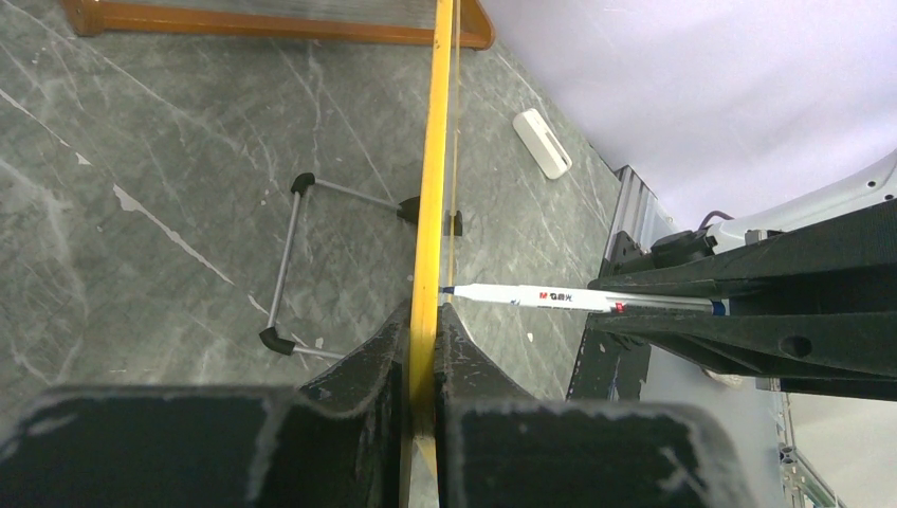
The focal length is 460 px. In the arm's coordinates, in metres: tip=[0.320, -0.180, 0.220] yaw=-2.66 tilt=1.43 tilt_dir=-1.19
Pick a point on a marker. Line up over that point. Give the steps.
Marker: at (539, 296)
Spot straight below the gripper: (245, 410)
Gap right in the picture ~ 0.065 m
Gap up in the picture ~ 0.026 m
Picture right, in the arm's axes = (cos(yaw), sin(yaw)) = (cos(-2.66), sin(-2.66)) = (-0.886, -0.463)
Picture up, in the arm's axes = (-sin(yaw), cos(yaw)) = (0.463, -0.886)
Move = gap right * picture right + gap up * picture up = 0.065 * (-0.886, -0.463) + 0.026 * (0.463, -0.886) = (-0.046, -0.053) m
Target = tip + move = (0.320, -0.180) + (-0.046, -0.053) = (0.274, -0.233) m
Length of the move = sqrt((-0.046)**2 + (-0.053)**2) = 0.070 m
Lined up before the move (within 0.02 m)? 0.070 >= 0.02, so no
